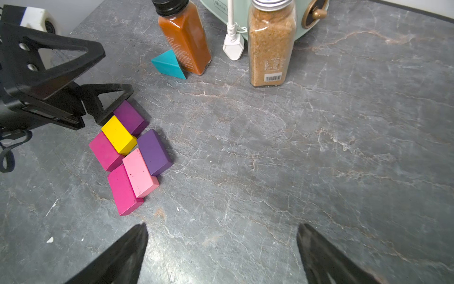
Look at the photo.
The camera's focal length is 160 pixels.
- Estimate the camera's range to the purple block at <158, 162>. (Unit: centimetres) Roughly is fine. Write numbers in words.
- twenty-two centimetres
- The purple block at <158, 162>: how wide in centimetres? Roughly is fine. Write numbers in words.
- three centimetres
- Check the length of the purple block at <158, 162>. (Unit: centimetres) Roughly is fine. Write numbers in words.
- six centimetres
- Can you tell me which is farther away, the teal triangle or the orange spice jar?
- the teal triangle
